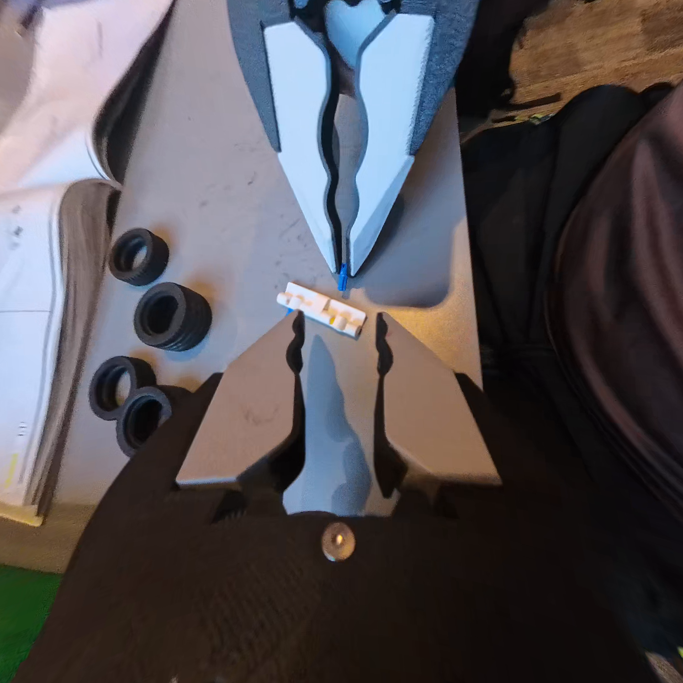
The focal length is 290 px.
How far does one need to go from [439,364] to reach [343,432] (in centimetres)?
8.0

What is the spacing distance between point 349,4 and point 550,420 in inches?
10.48

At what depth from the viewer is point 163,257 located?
0.21 metres

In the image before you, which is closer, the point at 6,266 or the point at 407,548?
the point at 407,548

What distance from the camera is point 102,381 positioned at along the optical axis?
19.7 cm

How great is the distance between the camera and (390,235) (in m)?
0.17

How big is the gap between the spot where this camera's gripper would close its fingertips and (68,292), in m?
0.21

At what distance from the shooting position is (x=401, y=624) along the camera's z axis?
41mm

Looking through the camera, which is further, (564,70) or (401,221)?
(564,70)

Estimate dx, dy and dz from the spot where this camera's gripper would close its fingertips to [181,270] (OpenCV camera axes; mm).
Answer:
(-118, -37, 60)

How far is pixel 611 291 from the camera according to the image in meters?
0.17

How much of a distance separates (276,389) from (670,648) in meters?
0.33

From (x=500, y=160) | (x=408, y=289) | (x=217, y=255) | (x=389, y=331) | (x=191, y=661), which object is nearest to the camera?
(x=191, y=661)

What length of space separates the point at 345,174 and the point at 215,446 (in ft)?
0.61

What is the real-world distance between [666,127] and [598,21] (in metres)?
1.26

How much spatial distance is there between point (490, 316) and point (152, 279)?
0.928 feet

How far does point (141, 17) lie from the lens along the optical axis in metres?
0.29

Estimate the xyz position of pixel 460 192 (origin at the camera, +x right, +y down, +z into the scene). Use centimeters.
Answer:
(6.9, -8.7, 16.6)

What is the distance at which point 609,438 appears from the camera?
0.19 m

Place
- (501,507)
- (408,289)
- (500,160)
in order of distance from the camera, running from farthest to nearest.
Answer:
(500,160) → (408,289) → (501,507)

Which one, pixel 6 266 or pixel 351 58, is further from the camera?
pixel 6 266

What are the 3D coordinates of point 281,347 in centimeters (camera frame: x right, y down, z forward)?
(-2.2, 0.2, 10.5)

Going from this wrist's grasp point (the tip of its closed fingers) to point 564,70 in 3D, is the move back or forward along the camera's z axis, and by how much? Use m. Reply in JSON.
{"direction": "forward", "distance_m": 0.705}

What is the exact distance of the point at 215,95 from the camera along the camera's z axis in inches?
9.54

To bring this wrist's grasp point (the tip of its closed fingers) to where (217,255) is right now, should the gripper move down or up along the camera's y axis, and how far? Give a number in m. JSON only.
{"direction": "up", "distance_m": 0.047}

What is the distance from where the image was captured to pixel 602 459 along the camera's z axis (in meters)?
0.19

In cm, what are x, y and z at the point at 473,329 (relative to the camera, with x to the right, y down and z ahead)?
(6.9, -0.6, 14.9)
